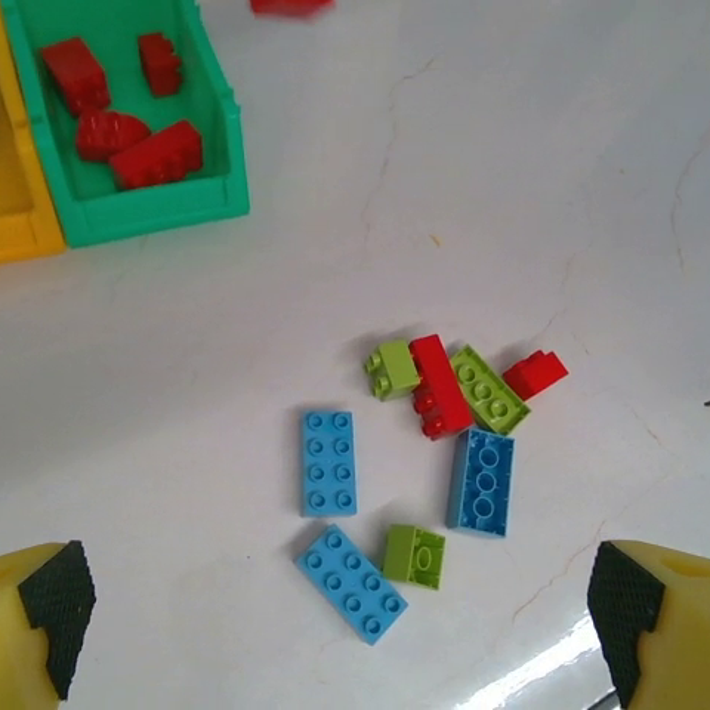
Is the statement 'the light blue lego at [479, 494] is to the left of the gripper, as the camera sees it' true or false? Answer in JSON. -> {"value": "false"}
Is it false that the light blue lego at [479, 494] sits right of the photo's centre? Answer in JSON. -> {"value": "no"}
